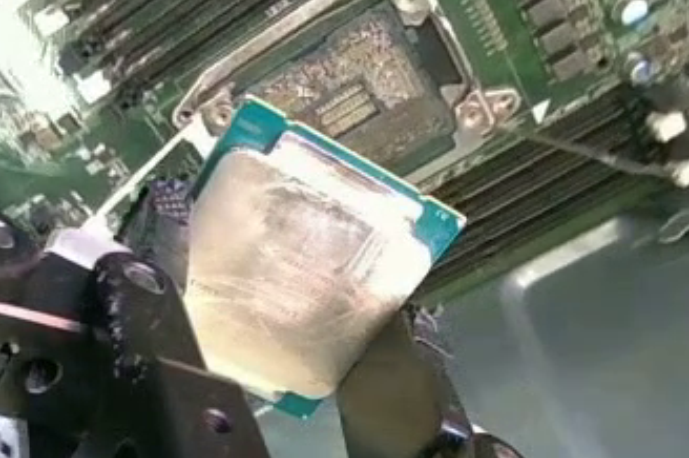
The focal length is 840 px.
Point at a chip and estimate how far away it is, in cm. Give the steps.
Position in the image: (314, 251)
Edges: (189, 207), (384, 318)
Span in the image = sqrt((384 - 189)**2 + (318 - 207)**2) = 224 px
True span ~ 4.1 cm
Depth = focal length * true span / span in the image = 840 * 4.1 / 224 = 15.4 cm
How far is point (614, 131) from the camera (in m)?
0.28
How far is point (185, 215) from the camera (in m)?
0.14
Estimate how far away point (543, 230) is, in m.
0.31
